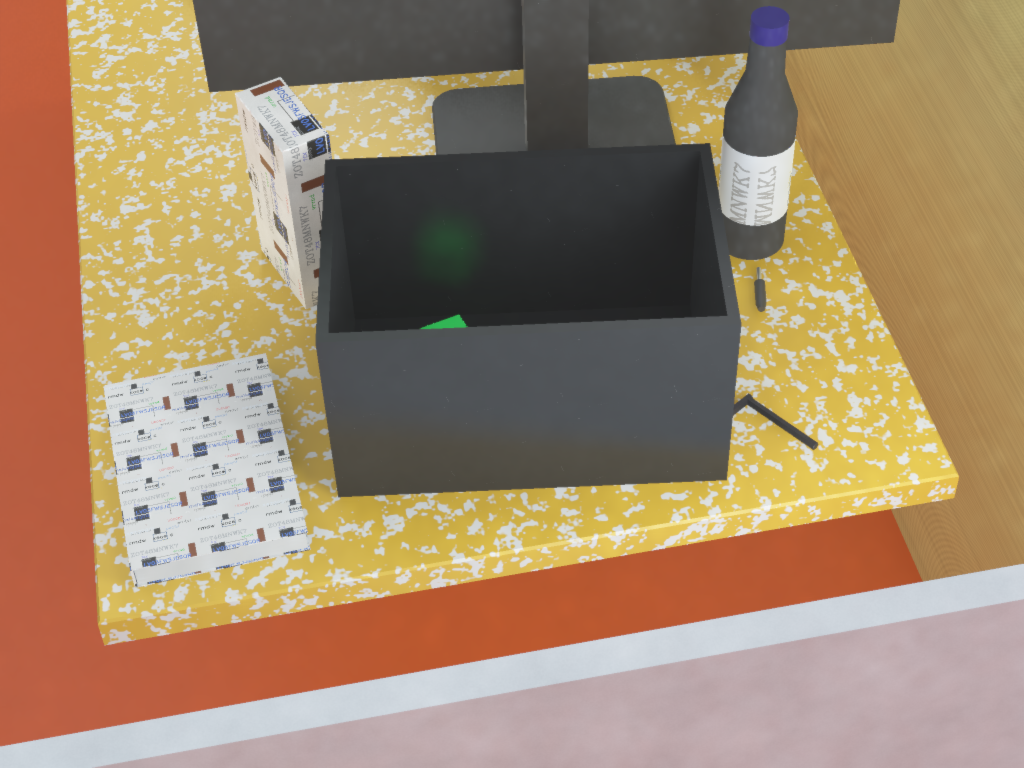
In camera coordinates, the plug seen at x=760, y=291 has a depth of 5 feet.
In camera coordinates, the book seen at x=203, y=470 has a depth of 5 feet.
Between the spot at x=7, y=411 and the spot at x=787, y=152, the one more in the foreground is the spot at x=787, y=152.
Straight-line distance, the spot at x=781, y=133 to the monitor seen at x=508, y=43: 1 foot.
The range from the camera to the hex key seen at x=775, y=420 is 5 feet.
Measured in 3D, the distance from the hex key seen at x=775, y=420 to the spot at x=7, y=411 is 4 feet.
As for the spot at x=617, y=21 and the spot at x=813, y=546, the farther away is the spot at x=813, y=546.
